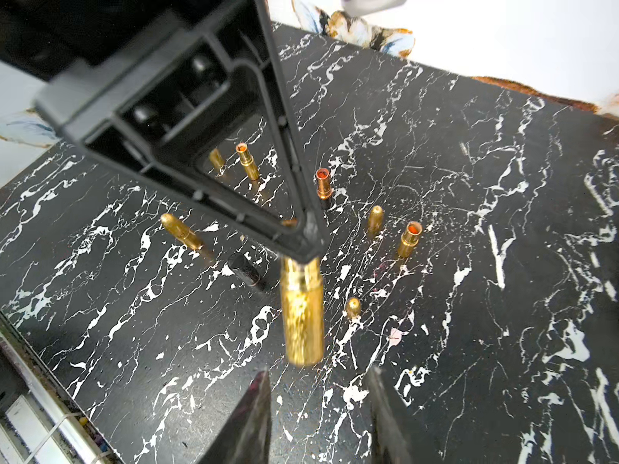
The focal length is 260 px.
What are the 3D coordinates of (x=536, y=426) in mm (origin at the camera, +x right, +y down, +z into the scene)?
(221, 175, 240)

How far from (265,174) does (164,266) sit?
0.625ft

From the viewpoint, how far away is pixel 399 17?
489 mm

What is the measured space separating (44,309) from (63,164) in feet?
0.835

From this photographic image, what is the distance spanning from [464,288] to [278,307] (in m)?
0.226

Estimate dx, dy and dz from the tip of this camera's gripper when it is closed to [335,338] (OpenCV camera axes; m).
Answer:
(0.025, 0.064, 0.204)

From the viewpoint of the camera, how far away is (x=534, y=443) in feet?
0.770

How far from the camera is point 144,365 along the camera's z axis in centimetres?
31.4

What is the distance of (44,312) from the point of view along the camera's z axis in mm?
361

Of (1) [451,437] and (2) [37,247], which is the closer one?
(1) [451,437]

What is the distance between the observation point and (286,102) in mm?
84

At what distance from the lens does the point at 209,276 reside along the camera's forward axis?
35.4 cm

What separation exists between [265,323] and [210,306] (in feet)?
0.252

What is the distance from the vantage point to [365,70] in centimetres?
50.0

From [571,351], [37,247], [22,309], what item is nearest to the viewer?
[571,351]

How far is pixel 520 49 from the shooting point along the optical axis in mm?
412

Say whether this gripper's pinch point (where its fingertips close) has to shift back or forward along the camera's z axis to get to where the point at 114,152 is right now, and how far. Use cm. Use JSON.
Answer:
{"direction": "back", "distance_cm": 2.1}

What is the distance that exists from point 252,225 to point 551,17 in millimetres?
551

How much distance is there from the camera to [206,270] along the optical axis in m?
0.358

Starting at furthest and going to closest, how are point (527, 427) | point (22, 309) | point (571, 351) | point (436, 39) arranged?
1. point (436, 39)
2. point (22, 309)
3. point (571, 351)
4. point (527, 427)

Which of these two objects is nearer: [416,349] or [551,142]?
[416,349]

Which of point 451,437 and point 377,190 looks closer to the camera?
point 451,437

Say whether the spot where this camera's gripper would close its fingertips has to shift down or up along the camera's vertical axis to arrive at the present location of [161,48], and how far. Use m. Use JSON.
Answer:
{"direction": "up", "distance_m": 0.095}

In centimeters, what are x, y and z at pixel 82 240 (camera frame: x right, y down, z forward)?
(-33.8, 1.2, 40.6)

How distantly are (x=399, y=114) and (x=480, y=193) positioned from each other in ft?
0.595

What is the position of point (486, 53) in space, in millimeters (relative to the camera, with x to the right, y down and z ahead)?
(311, -291, 445)

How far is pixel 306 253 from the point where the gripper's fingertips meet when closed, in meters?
0.044
